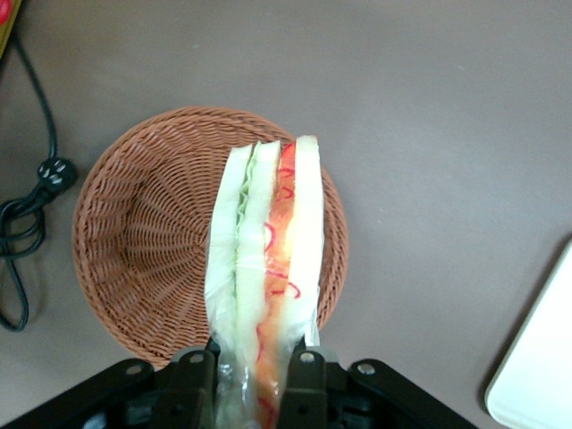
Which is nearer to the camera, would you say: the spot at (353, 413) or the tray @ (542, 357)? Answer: The spot at (353, 413)
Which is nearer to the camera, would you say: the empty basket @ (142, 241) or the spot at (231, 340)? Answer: The spot at (231, 340)
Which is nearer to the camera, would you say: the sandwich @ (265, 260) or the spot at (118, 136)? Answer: The sandwich @ (265, 260)
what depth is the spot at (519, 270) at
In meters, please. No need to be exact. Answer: Approximately 0.42 m
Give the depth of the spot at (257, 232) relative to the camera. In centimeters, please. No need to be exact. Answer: Approximately 15 cm
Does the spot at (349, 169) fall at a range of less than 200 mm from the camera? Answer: No
